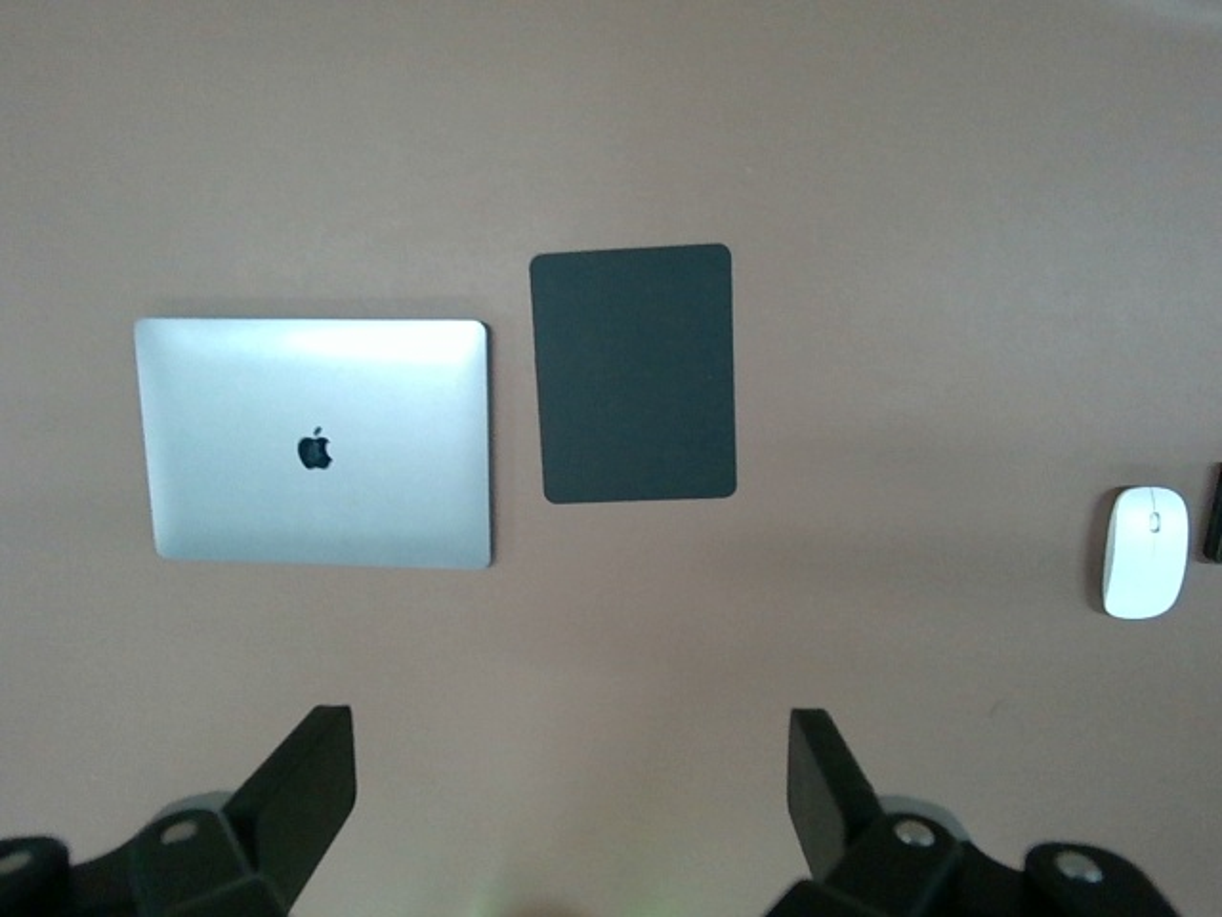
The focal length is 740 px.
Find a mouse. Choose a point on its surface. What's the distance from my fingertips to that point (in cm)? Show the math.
Where the fingertips would meet: at (570, 746), depth: about 16.4 cm
Mouse: at (1144, 551), depth: about 59.4 cm
Ahead = object depth - fingertip depth = 59.4 - 16.4 = 43.0 cm
Right of the fingertips: about 43.8 cm
Down from the fingertips: about 0.6 cm
Straight-line distance = sqrt(ahead^2 + right^2 + down^2) = sqrt(43.0^2 + 43.8^2 + 0.6^2) = 61.4 cm
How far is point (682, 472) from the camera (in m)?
0.626
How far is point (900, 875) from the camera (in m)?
0.096
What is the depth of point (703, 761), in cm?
66.9
